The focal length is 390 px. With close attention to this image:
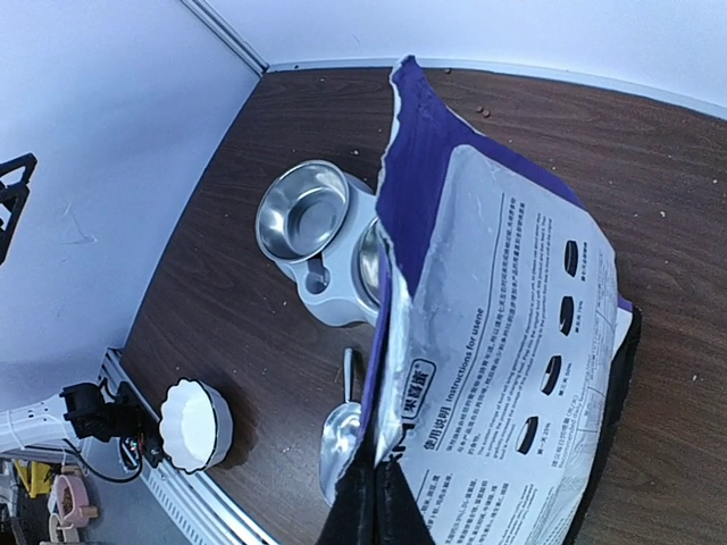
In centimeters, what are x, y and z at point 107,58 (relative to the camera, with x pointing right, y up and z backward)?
(-48.9, 39.6, -52.8)

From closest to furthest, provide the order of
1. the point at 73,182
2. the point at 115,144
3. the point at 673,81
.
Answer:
the point at 673,81 < the point at 73,182 < the point at 115,144

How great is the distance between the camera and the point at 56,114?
0.49 m

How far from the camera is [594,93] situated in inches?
15.78

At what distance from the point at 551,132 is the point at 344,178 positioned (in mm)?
261

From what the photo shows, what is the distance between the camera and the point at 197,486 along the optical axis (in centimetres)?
48.1

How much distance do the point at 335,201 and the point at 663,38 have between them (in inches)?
18.31

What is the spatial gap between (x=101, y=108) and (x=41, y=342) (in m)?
0.48

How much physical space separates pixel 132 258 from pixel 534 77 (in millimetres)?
806

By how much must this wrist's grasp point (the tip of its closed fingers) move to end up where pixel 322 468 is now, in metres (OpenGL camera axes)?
(-0.049, -0.146, -0.261)

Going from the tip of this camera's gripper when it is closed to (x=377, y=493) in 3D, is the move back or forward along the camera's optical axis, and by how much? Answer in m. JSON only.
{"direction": "back", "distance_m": 0.018}

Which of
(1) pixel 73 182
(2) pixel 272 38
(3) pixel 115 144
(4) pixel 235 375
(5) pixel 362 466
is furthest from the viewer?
(2) pixel 272 38

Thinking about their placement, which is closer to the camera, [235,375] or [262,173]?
[235,375]

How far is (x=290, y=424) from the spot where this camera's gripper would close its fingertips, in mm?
394

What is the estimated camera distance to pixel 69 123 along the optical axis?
0.52 m

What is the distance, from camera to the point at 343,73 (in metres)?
0.63

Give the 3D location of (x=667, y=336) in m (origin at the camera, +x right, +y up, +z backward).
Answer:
(0.288, -0.064, -0.291)

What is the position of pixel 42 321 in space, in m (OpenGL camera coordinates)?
(-0.648, -0.102, -0.568)

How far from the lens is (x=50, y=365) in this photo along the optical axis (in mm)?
595

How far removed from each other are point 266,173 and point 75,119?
392 millimetres

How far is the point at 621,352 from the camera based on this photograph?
307 millimetres

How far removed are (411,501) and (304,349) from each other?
0.42m

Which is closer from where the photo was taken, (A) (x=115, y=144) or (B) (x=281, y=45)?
(A) (x=115, y=144)

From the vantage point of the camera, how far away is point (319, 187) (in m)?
0.50

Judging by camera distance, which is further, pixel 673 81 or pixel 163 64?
pixel 163 64

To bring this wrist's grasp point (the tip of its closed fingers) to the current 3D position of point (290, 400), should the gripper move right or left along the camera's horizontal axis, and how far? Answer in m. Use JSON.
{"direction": "left", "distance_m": 0.101}

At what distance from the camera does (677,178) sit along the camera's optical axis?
1.065ft
